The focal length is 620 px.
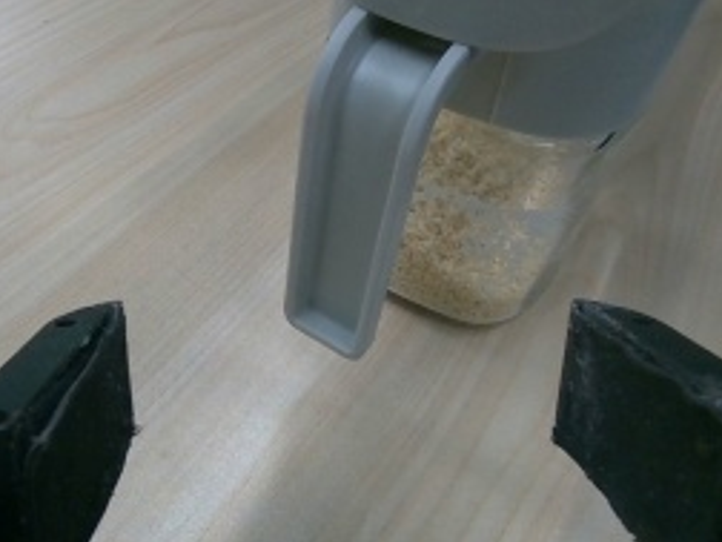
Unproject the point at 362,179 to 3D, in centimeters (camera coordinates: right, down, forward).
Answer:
(0.0, -1.7, 11.7)

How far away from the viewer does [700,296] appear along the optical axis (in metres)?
0.204

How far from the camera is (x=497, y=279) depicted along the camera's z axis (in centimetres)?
16.6

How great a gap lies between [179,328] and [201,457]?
0.130ft

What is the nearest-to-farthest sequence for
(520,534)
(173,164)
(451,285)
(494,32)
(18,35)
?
1. (494,32)
2. (520,534)
3. (451,285)
4. (173,164)
5. (18,35)

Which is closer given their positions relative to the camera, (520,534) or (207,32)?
(520,534)

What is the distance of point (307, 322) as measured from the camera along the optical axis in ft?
0.469

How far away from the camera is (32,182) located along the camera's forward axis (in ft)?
0.662

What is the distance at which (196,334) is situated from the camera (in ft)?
0.560

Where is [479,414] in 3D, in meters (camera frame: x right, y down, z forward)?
(0.031, 0.038, 0.166)

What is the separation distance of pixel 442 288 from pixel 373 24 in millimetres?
81

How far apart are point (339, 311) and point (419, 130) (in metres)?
0.048

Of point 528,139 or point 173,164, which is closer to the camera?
point 528,139

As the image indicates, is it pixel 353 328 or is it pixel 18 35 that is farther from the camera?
pixel 18 35

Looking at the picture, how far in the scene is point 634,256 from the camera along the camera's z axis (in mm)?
212

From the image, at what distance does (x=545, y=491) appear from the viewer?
0.505 feet

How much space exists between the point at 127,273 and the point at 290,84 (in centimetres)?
11.4

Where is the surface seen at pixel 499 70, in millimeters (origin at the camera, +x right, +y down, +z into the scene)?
(25, -37, 120)

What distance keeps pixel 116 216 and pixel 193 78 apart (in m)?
0.082

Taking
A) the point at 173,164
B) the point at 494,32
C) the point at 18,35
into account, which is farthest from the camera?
the point at 18,35

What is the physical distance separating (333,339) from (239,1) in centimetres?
21.8

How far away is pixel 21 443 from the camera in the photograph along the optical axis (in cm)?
6.2

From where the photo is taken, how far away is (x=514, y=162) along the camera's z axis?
0.459 feet
